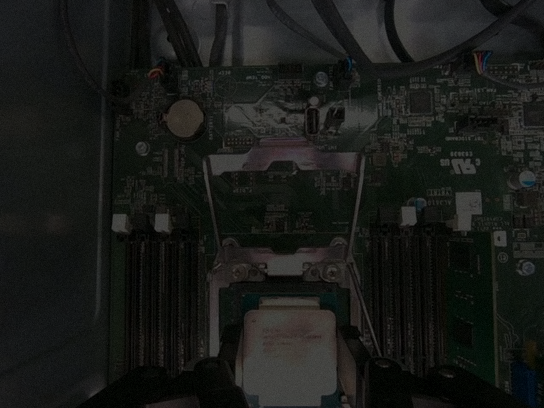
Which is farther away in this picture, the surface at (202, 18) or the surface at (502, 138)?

surface at (202, 18)

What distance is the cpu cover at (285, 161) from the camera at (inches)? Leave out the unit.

6.8

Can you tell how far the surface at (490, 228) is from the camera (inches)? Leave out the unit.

6.7

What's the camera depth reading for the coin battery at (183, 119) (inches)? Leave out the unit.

6.8

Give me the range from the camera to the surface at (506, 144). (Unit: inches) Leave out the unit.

6.8

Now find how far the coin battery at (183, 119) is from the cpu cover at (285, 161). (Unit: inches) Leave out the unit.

2.2

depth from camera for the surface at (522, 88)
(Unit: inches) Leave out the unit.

6.3

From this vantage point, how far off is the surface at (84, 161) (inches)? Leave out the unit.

6.2

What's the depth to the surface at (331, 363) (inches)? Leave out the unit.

6.1

